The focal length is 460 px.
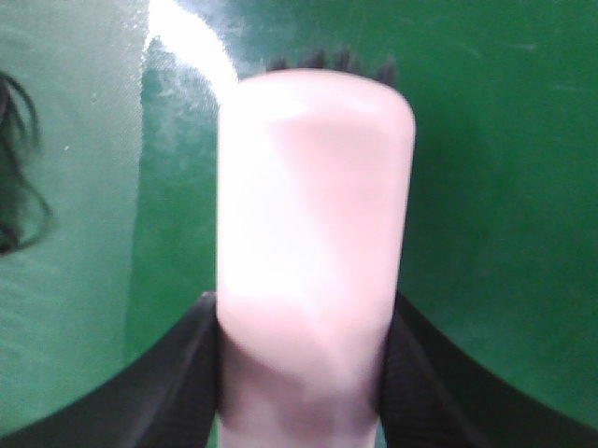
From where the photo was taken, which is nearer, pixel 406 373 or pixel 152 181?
pixel 406 373

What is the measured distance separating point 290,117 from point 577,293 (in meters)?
0.20

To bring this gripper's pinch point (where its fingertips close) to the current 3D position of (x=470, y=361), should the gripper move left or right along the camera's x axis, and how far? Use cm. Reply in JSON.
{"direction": "right", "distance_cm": 3.2}

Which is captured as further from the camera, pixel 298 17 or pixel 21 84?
pixel 21 84

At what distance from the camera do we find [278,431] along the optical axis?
101 millimetres

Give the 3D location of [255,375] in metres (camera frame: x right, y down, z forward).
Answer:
(-0.007, 0.028, 0.078)

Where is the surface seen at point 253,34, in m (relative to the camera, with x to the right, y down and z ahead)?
(-0.020, -0.082, 0.215)

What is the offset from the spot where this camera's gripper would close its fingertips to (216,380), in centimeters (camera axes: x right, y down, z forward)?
(-1.9, 1.0, -1.0)

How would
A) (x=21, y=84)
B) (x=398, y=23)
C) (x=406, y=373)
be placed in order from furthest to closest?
(x=21, y=84) > (x=398, y=23) > (x=406, y=373)

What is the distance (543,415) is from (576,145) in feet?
0.57

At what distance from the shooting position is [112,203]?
0.25 meters

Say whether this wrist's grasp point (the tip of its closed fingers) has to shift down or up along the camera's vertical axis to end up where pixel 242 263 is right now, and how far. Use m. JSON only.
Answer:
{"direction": "up", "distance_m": 0.018}

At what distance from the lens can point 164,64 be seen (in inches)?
8.80

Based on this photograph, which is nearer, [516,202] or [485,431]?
[485,431]

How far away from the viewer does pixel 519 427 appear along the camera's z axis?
0.07 m

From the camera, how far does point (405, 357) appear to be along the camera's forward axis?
9.5cm

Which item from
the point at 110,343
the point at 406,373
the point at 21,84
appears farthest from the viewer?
the point at 110,343

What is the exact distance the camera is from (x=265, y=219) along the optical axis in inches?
3.76

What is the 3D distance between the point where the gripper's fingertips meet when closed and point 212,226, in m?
0.13

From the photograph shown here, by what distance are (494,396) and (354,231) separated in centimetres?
3.9

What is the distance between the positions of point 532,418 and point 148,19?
8.63 inches

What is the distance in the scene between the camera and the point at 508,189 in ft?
0.72

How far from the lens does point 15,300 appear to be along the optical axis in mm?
269

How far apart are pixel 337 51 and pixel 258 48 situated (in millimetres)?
37

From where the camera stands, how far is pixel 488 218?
22.5cm

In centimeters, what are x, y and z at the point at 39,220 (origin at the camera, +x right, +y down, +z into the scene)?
(-14.0, 0.6, 25.4)

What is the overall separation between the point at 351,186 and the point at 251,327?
0.04m
